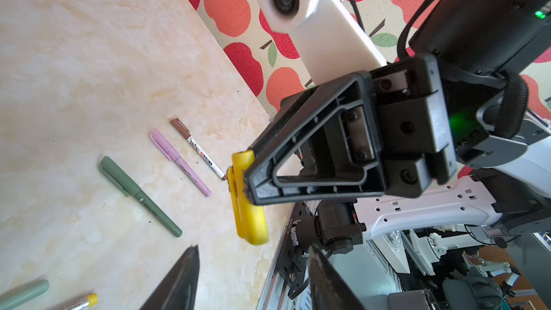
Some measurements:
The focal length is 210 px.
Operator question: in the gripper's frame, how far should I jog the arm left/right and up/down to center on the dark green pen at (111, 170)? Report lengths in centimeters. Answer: left by 17.5 cm / down by 6.6 cm
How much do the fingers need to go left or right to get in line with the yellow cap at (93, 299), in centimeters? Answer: left by 15.3 cm
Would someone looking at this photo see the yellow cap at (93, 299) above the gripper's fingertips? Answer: no
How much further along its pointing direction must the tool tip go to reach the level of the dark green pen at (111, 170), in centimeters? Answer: about 15.7 cm
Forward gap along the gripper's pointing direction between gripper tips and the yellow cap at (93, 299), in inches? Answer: about 2.2 in
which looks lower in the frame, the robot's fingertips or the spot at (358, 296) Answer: the spot at (358, 296)
